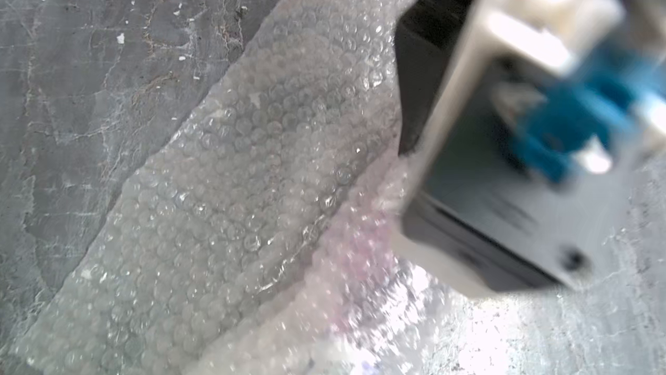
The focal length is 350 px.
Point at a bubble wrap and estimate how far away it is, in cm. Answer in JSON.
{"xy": [198, 256], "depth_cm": 19.8}
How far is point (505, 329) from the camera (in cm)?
21.2
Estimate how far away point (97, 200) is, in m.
0.198
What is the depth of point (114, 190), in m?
0.200
